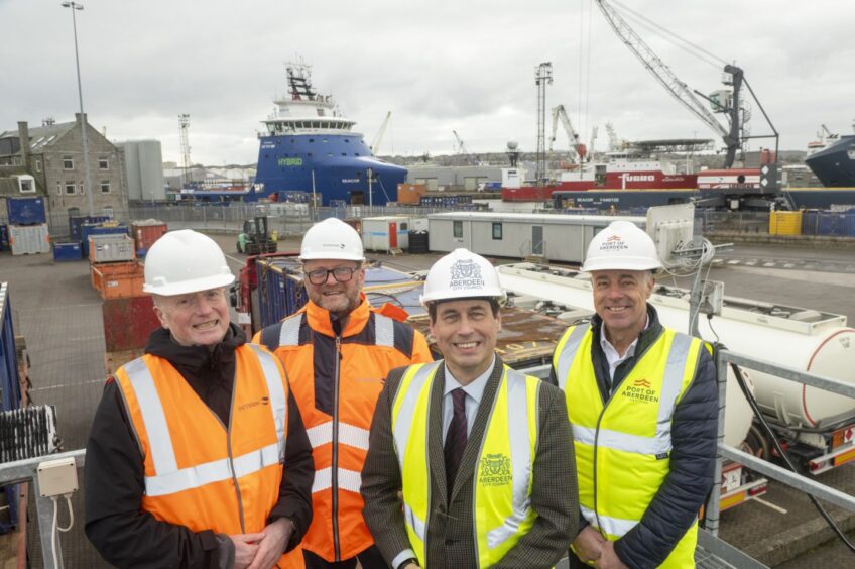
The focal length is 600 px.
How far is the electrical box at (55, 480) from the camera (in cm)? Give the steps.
Endpoints: (36, 478), (77, 478)
Physical span ≈ 17.3 cm
Apparent span = 77 - 36 = 41 px
Depth = focal length · physical span / apparent span = 600 · 17.3 / 41 = 253.2 cm
